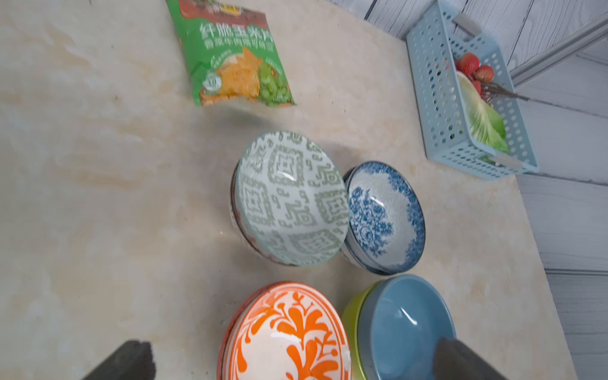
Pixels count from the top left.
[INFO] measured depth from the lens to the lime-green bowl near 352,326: 11.6 inches
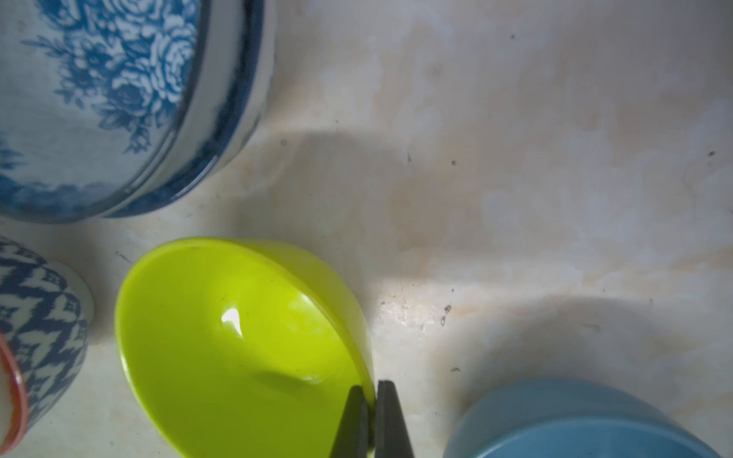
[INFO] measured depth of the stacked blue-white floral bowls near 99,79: 3.9 inches
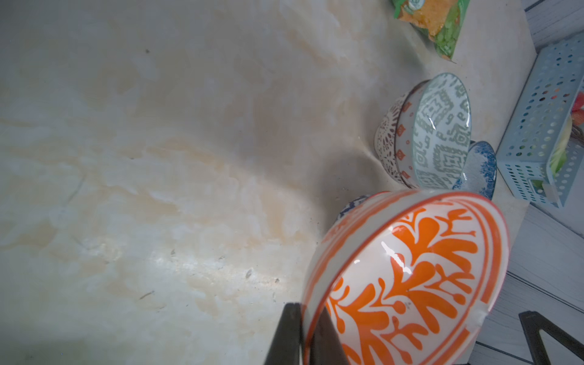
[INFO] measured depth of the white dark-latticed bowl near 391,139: 8.4 inches
